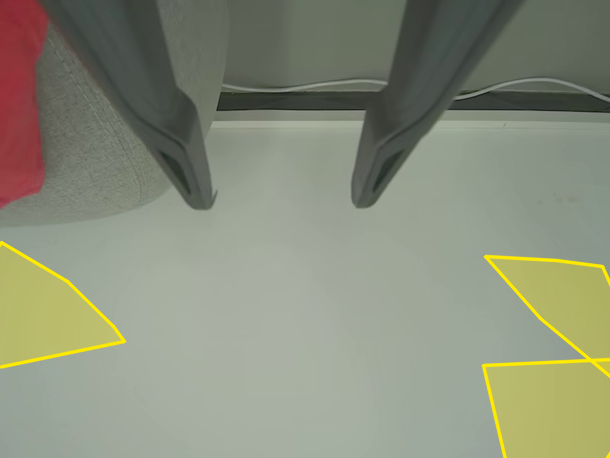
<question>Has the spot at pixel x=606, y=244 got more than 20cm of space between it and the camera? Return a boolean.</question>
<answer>true</answer>
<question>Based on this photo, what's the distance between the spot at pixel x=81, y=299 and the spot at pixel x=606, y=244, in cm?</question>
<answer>58.8cm</answer>
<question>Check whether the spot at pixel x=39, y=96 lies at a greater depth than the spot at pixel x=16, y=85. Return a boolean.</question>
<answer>true</answer>
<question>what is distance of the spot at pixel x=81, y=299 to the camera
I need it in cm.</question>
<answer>36.3cm</answer>
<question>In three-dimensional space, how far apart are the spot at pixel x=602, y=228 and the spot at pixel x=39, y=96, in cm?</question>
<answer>54.8cm</answer>
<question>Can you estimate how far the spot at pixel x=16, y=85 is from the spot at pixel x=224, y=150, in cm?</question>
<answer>35.5cm</answer>
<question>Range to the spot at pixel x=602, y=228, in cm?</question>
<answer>42.2cm</answer>
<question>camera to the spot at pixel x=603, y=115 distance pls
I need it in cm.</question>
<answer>49.9cm</answer>
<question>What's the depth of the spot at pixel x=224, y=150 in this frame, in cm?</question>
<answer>47.0cm</answer>
